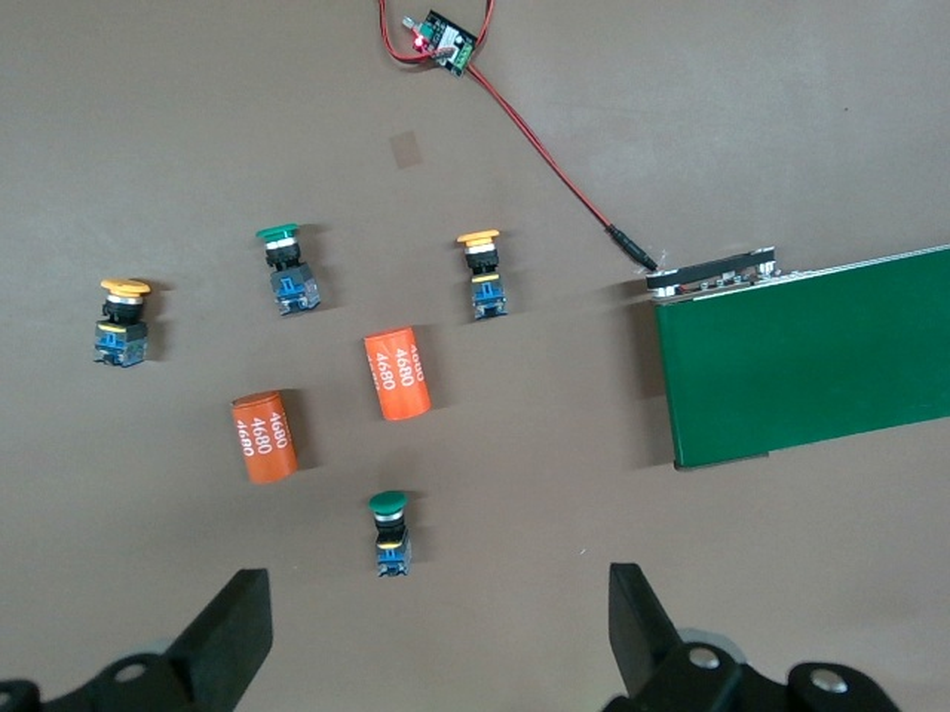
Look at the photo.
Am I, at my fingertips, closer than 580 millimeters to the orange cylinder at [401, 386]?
yes
